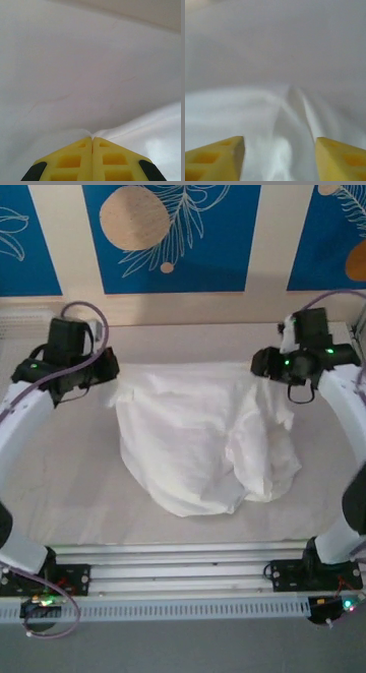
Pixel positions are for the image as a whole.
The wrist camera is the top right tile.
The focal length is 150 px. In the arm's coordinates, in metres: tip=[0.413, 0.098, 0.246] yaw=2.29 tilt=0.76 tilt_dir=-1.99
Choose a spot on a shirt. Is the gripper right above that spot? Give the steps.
Shirt: pixel (282, 113)
Where the gripper would land: (320, 129)
Offset right in the image ≈ -0.077 m
Offset up in the image ≈ 0.033 m
Image right, in the arm's axes = (cos(yaw), sin(yaw)) = (cos(2.29), sin(2.29)) = (-0.659, 0.752)
Image up, in the arm's axes = (-sin(yaw), cos(yaw)) = (-0.752, -0.659)
Move = offset right * image right + offset up * image up = -0.077 * (-0.659, 0.752) + 0.033 * (-0.752, -0.659) = (0.026, -0.080) m
Target = tip + move = (0.413, 0.098) + (0.026, -0.080) = (0.439, 0.018) m
Length of the move = sqrt(0.026^2 + (-0.080)^2) = 0.084 m
Lined up (within 0.02 m)? 0.084 >= 0.02, so no
